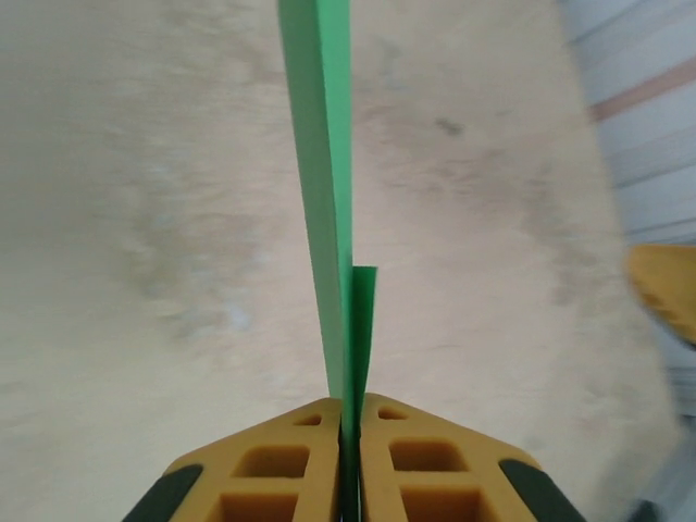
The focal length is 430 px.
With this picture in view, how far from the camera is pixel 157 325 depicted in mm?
233

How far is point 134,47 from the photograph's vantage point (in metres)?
0.26

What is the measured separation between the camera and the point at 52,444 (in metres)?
0.20

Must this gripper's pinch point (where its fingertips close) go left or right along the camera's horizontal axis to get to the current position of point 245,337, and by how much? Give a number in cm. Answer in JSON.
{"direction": "left", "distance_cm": 6.1}

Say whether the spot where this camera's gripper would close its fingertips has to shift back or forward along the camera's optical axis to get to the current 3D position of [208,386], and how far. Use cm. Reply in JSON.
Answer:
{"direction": "forward", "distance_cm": 14.8}

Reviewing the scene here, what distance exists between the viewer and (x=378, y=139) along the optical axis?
0.36 metres

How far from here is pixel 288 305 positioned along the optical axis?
0.28 meters

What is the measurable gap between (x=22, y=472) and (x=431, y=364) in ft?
0.86

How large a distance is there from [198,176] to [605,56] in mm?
643

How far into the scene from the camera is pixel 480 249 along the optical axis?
404 millimetres

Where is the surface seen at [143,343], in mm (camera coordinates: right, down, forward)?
(-108, 46, 228)

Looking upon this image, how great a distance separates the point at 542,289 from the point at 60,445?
0.43 meters

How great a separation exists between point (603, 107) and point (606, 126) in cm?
3.0

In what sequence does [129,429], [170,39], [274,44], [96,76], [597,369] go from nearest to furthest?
[129,429], [96,76], [170,39], [274,44], [597,369]

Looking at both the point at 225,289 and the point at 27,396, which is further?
the point at 225,289

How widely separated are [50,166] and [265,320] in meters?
0.14

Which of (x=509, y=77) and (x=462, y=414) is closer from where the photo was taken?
(x=462, y=414)

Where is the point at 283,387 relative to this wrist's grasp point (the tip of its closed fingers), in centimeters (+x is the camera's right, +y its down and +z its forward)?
(-3.9, 4.7, 17.4)

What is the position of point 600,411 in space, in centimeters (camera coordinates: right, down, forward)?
(28.8, 17.2, 46.9)

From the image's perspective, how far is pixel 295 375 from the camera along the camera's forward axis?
0.27 m

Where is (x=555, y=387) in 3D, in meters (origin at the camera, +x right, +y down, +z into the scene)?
(0.216, 0.132, 0.429)

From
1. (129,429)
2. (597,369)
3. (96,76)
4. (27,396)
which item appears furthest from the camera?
(597,369)

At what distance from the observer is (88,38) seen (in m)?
0.24

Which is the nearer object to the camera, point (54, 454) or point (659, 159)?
point (54, 454)

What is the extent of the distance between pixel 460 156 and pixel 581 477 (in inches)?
13.68

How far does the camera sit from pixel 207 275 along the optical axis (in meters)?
0.25

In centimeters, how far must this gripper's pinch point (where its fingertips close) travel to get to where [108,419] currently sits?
17.5
